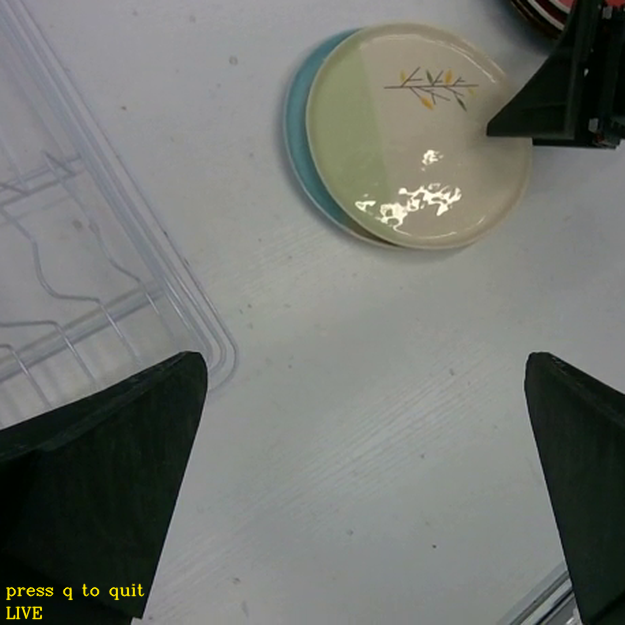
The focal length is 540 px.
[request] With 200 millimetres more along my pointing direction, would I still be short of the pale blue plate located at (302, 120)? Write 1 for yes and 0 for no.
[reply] 1
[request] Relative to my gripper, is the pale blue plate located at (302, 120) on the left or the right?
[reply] left
